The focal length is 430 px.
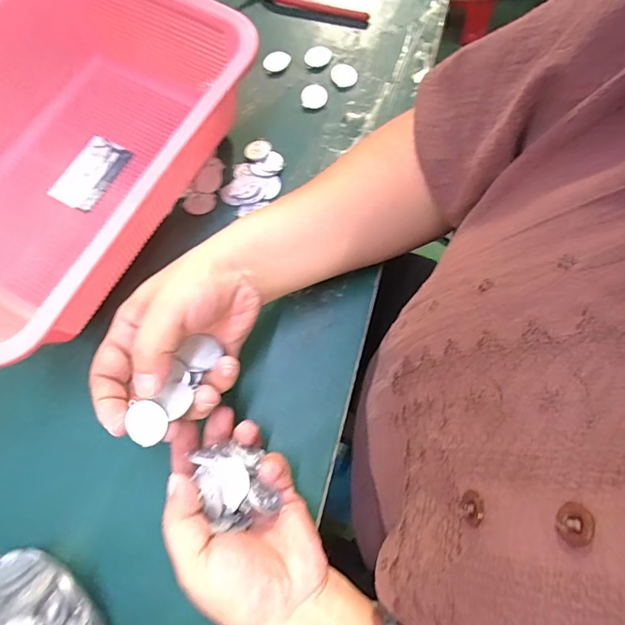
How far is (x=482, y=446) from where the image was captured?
0.176 m

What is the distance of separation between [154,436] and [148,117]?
29.3cm

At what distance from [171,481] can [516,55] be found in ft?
0.983

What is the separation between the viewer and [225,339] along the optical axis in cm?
27.4

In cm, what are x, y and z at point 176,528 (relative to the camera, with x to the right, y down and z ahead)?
(-7.2, 11.5, 22.9)

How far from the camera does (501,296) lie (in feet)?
0.611

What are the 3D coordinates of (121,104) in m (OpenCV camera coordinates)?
(-0.177, -0.193, 0.388)

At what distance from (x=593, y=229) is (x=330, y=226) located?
0.151 metres

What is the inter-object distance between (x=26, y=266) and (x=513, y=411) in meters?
0.369

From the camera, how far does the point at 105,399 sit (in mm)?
245

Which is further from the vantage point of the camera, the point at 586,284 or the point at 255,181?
the point at 255,181

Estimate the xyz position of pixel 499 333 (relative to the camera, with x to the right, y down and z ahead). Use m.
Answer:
(0.079, 0.009, 0.183)

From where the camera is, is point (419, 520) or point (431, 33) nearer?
point (419, 520)

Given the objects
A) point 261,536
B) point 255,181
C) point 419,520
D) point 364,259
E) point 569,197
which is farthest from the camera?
point 255,181

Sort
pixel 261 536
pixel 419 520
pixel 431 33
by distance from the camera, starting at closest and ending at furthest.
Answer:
pixel 419 520 → pixel 261 536 → pixel 431 33

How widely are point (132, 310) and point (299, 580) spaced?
17.7cm

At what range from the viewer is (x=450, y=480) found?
18.7 centimetres

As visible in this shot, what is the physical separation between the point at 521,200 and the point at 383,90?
246 millimetres

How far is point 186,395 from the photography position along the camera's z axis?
0.816 ft

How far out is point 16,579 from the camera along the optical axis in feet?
0.806

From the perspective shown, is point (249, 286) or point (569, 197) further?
point (249, 286)

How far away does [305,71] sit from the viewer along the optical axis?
15.95 inches

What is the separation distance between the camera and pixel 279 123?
0.390 metres
